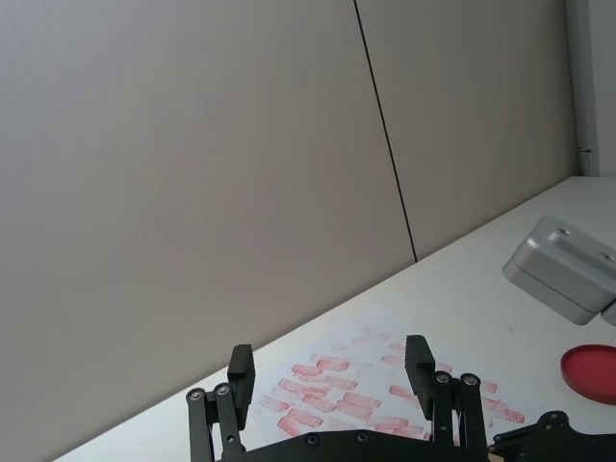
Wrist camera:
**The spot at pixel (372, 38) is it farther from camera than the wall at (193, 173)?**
Yep

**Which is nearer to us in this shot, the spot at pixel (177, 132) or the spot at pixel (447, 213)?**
The spot at pixel (177, 132)

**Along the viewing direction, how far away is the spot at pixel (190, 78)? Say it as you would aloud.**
Forty-one centimetres

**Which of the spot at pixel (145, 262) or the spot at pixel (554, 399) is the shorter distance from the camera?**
The spot at pixel (554, 399)

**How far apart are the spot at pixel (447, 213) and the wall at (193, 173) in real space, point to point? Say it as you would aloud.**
Forty-one centimetres

